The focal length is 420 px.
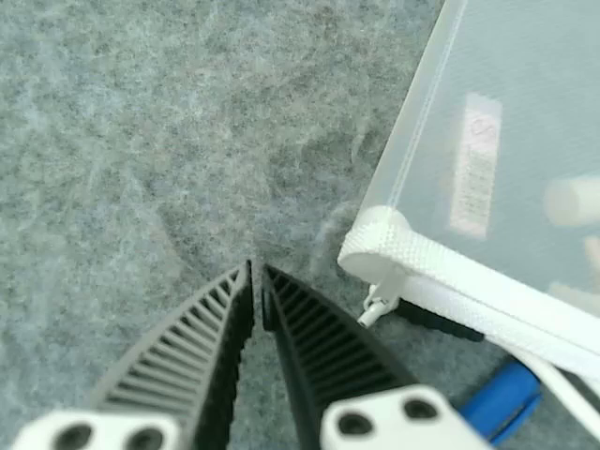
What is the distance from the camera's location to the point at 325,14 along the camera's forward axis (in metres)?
0.18

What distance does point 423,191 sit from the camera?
164mm

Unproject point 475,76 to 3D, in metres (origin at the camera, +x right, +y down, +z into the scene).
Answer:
(0.075, -0.064, 0.181)

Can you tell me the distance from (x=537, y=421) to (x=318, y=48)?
6.44 inches

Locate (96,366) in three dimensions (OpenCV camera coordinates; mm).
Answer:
(-65, 45, 136)

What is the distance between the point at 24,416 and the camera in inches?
5.10

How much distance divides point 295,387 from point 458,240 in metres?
0.10

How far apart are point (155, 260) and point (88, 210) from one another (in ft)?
0.10

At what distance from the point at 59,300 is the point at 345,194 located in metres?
0.10

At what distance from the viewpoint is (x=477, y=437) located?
0.07 m

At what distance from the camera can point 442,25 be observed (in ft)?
0.61

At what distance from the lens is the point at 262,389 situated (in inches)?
5.53

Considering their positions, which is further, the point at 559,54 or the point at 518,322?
the point at 559,54

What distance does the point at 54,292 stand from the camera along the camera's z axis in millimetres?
140

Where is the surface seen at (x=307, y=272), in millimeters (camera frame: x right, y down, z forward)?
(3, 16, 152)

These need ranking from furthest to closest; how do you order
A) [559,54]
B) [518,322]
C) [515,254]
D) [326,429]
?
[559,54]
[515,254]
[518,322]
[326,429]

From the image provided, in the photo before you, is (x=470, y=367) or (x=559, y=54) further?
(x=559, y=54)

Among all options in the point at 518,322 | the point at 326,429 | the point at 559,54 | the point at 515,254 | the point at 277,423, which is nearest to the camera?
the point at 326,429

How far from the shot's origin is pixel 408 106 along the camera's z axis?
173 millimetres

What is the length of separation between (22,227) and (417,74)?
0.16 meters

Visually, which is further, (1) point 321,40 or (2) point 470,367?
(1) point 321,40

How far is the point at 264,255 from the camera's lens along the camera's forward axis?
15.2 centimetres

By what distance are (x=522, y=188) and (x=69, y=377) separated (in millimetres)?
177
